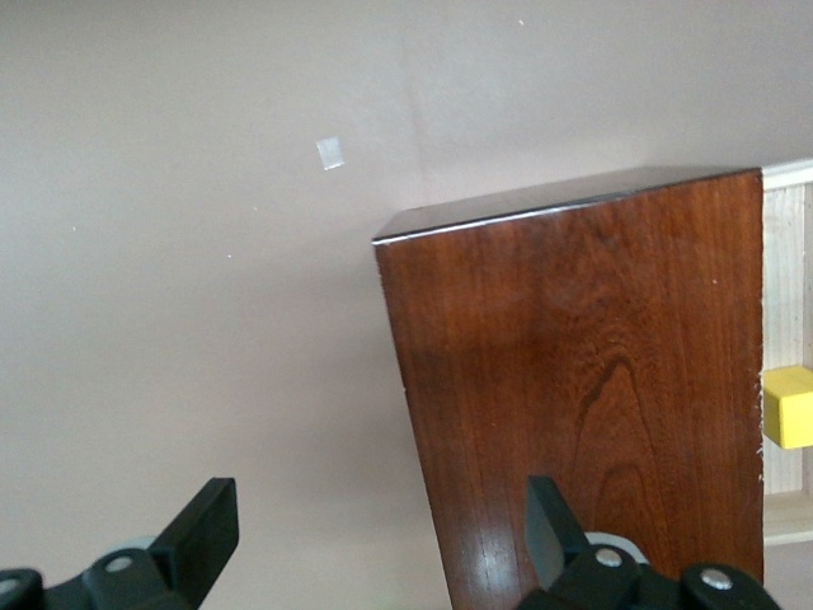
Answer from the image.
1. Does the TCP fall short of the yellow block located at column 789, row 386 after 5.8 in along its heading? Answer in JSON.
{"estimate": true}
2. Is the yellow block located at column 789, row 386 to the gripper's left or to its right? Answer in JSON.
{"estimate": "right"}
